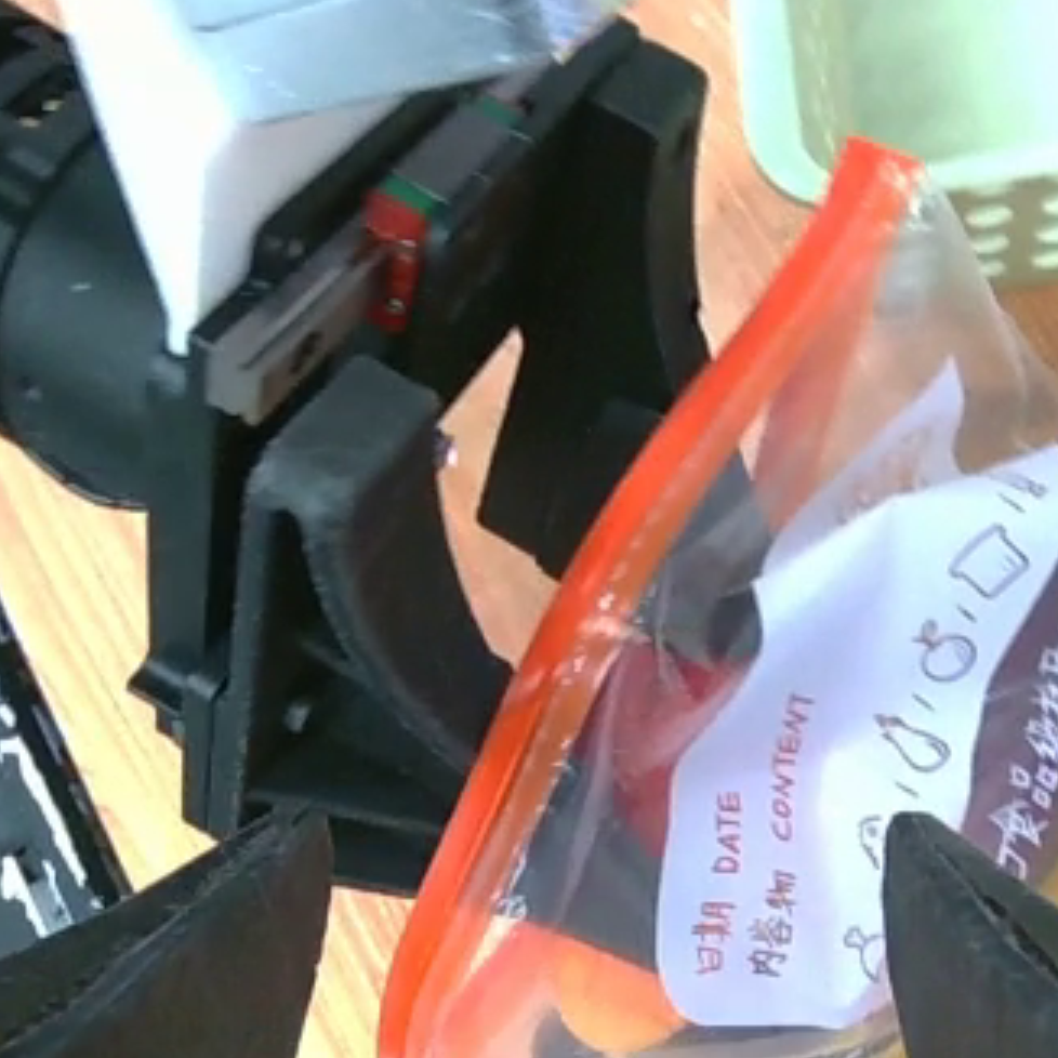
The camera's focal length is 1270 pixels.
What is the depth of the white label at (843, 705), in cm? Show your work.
Actual size ≈ 3.9 cm
Edge pixels: (750, 666), (972, 759)
Size in pixels = √((972 - 750)² + (759 - 666)²) = 241 px
Depth = focal length × actual size / size in pixels = 1270 × 3.9 / 241 = 20.6 cm
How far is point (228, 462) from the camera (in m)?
0.155
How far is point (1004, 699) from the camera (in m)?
0.200
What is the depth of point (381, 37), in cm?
10.9
